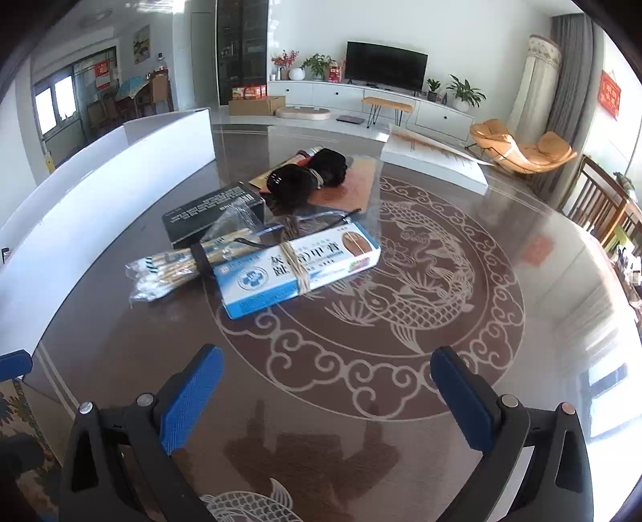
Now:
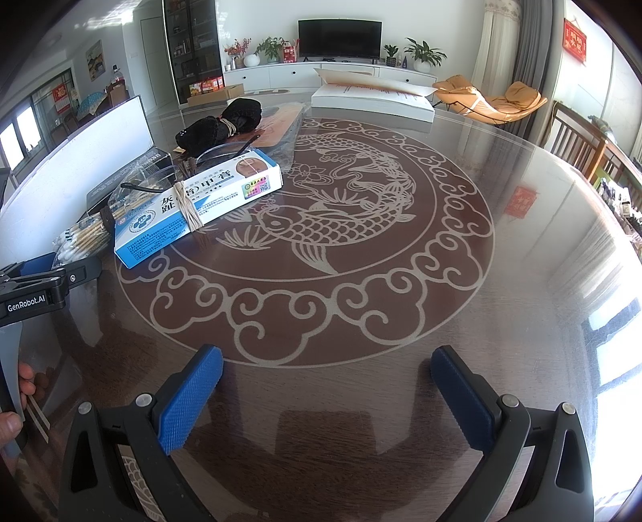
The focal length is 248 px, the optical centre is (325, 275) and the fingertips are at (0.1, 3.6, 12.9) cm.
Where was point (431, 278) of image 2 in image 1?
[481, 360]
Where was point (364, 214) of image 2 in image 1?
[440, 302]
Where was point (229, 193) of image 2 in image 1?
[339, 268]
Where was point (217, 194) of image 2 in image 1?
[330, 268]
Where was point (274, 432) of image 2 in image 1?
[381, 464]
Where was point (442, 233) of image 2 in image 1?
[490, 322]
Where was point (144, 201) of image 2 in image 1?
[247, 252]
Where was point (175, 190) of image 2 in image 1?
[284, 251]
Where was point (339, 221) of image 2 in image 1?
[423, 307]
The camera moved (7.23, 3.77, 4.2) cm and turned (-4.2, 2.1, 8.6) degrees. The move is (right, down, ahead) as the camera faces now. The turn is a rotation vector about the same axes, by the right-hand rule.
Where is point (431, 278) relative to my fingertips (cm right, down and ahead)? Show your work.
Match in image 1: (481, 360)
Lens distortion: too large to triangulate
Depth by eye ≈ 14.2 cm
Right of the camera ≈ 6.5 cm
Down from the camera ≈ 0.2 cm
Offset = (right, down, depth) - fingertips = (6.5, 0.2, 14.2) - (0.1, 3.6, 12.9) = (6.4, -3.4, 1.3) cm
If I closed now, would that point be between the fingertips? no
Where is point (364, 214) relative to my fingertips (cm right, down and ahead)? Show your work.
Match in image 1: (440, 302)
Lens distortion: too large to triangulate
Depth by eye ≈ 17.5 cm
Right of the camera ≈ 2.9 cm
Down from the camera ≈ -4.5 cm
Offset = (right, down, depth) - fingertips = (2.9, -4.5, 17.5) - (0.1, 3.6, 12.9) = (2.8, -8.1, 4.6) cm
If I closed now, would that point be between the fingertips? no
